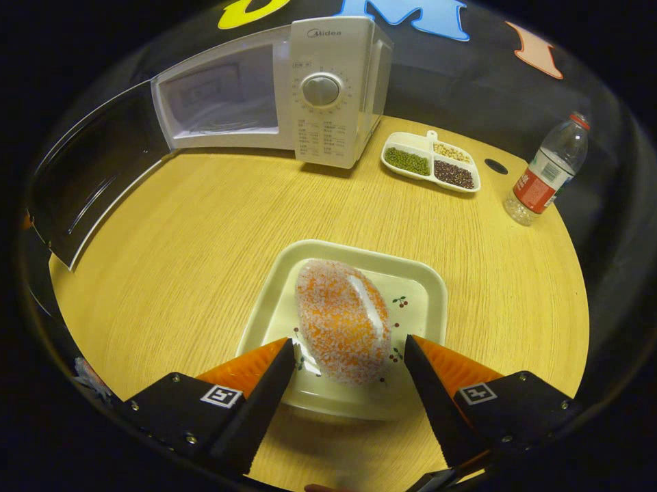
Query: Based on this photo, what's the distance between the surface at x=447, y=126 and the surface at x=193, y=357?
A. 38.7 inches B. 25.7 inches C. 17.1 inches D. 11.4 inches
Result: B.
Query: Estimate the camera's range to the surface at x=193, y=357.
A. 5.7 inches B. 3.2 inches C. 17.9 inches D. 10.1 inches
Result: A.
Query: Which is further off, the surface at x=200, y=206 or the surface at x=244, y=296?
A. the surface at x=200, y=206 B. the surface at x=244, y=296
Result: A.
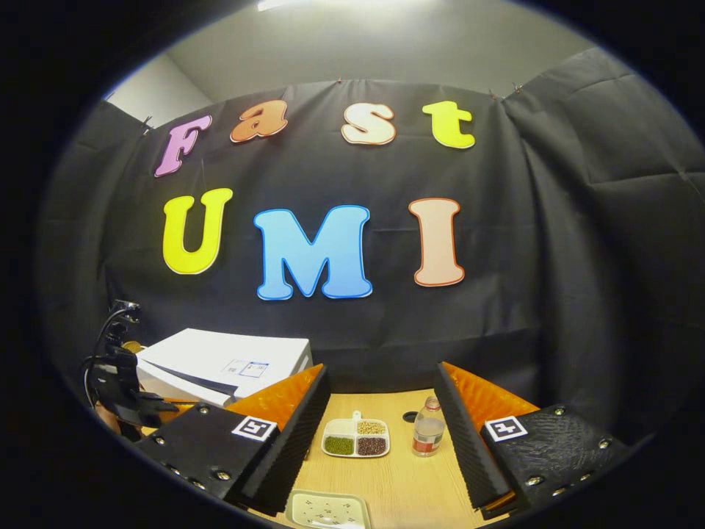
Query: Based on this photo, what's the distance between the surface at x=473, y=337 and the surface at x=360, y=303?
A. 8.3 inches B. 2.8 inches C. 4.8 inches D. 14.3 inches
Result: D.
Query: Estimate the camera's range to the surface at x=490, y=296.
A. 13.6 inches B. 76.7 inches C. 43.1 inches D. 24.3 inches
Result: D.
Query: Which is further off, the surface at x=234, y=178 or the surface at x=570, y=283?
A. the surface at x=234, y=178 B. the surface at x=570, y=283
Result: A.
